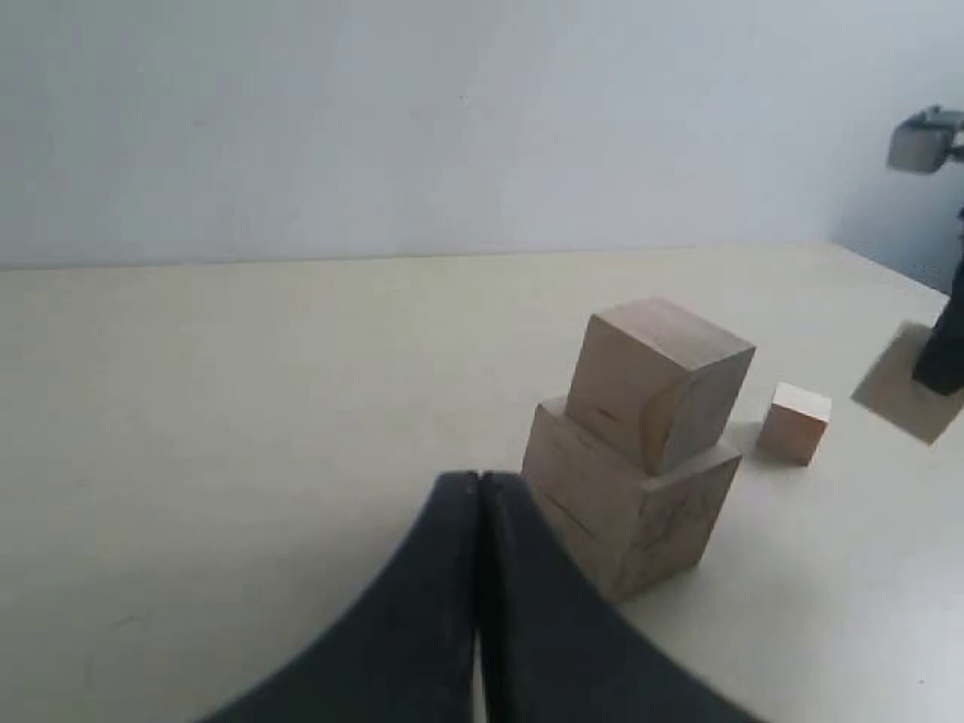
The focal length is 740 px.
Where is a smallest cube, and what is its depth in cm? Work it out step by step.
Position in the image: (799, 417)
Opposite edges: (783, 456), (807, 391)
Size in pixels = √((807 − 783)² + (456 − 391)²) = 69 px
Actual size ≈ 5.1 cm
Distance from the camera = focal length × actual size ÷ size in pixels = 740 × 5.1 ÷ 69 = 54.7 cm
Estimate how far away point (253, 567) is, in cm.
37.4
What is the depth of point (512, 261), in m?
0.82
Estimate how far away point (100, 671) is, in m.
0.31
